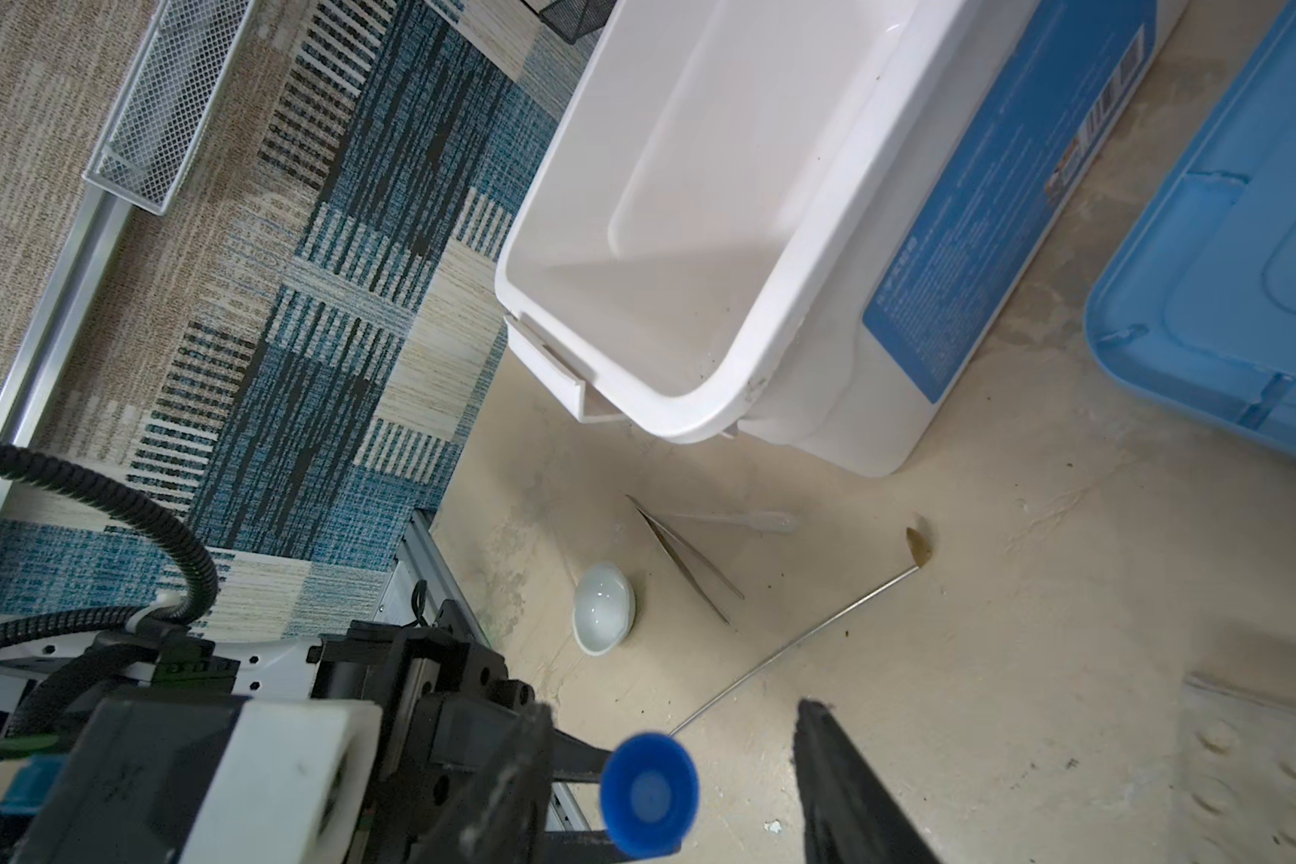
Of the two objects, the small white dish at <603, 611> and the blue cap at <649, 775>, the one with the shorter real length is the blue cap.
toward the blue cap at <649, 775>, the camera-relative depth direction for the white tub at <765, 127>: closer
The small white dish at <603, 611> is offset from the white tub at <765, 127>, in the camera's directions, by 0.119 m to the left, 0.332 m down and 0.045 m forward.
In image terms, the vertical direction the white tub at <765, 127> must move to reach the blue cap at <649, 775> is down.
